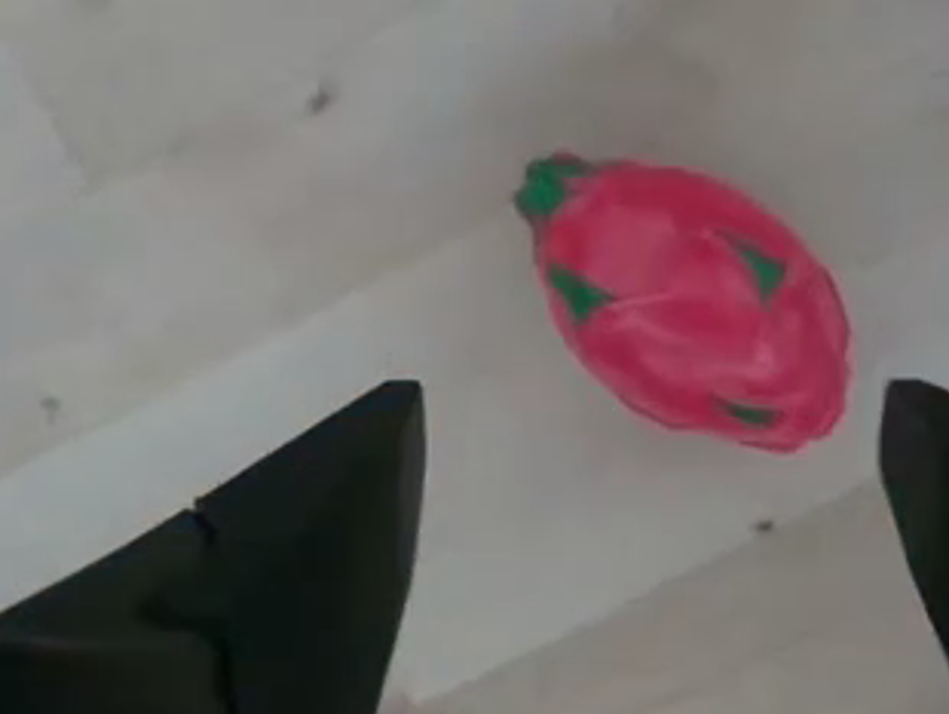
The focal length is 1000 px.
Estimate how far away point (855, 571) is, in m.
0.229
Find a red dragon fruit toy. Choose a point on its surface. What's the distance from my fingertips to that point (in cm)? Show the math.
Where the fingertips would meet: pixel (663, 433), depth ≈ 11.0 cm
Red dragon fruit toy: pixel (690, 301), depth ≈ 18.0 cm
Ahead = object depth − fingertip depth = 18.0 − 11.0 = 7.0 cm
Right of the fingertips ≈ 1.1 cm
Down from the fingertips ≈ -1.2 cm
Straight-line distance = √(ahead² + right² + down²) = √(7.0² + 1.1² + (-1.2)²) = 7.2 cm
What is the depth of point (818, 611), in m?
0.230
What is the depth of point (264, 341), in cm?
22.0
